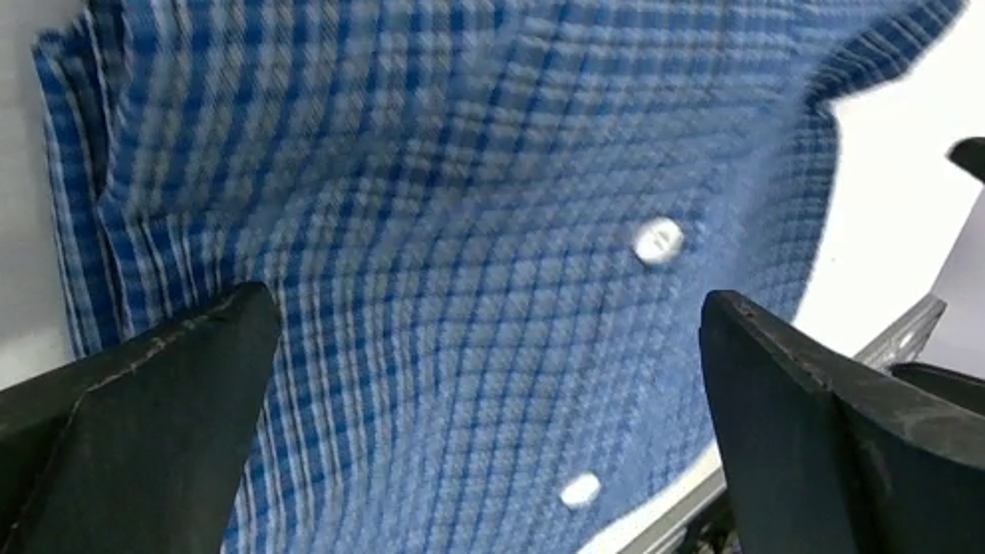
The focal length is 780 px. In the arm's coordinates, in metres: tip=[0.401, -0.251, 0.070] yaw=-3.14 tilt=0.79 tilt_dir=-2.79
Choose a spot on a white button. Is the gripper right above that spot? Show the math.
White button: pixel (660, 239)
Going straight down, the gripper lands at: (425, 261)
Error right in the image ≈ 0.064 m
Error up in the image ≈ -0.021 m (measured parallel to the ground, though from here the point appears above the landing spot)
Image right, in the arm's axes = (cos(yaw), sin(yaw)) = (cos(-3.14), sin(-3.14)) = (-1.000, -0.002)
Image up, in the arm's axes = (-sin(yaw), cos(yaw)) = (0.002, -1.000)
Move = error right × image right + error up × image up = 0.064 × (-1.000, -0.002) + (-0.021) × (0.002, -1.000) = (-0.064, 0.021) m
New position = tip + move = (0.401, -0.251) + (-0.064, 0.021) = (0.337, -0.230) m
Length of the move = √((-0.064)² + 0.021²) = 0.067 m
Lined up (within 0.02 m)? 0.067 ≥ 0.02, so no
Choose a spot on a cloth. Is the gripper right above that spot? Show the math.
Cloth: pixel (410, 102)
Going straight down, the gripper lands at: (425, 261)
Error right in the image ≈ -0.004 m
Error up in the image ≈ 0.040 m
Image right, in the arm's axes = (cos(yaw), sin(yaw)) = (cos(-3.14), sin(-3.14)) = (-1.000, -0.002)
Image up, in the arm's axes = (-sin(yaw), cos(yaw)) = (0.002, -1.000)
Move = error right × image right + error up × image up = -0.004 × (-1.000, -0.002) + 0.040 × (0.002, -1.000) = (0.004, -0.040) m
New position = tip + move = (0.401, -0.251) + (0.004, -0.040) = (0.405, -0.291) m
Length of the move = √(0.004² + (-0.040)²) = 0.040 m
Lined up (within 0.02 m)? 0.040 ≥ 0.02, so no
